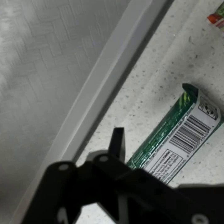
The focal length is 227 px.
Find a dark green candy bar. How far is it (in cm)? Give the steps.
Location: (178, 137)
Opposite edges: (158, 123), (197, 151)
Span in pixels = √((197 - 158)² + (151 - 123)²) = 48 px
Physical span ≈ 4.3 cm
Depth = focal length × physical span / span in pixels = 227 × 4.3 / 48 = 20.3 cm
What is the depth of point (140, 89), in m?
0.200
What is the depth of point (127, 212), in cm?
9.4
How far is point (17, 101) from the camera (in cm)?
18.8
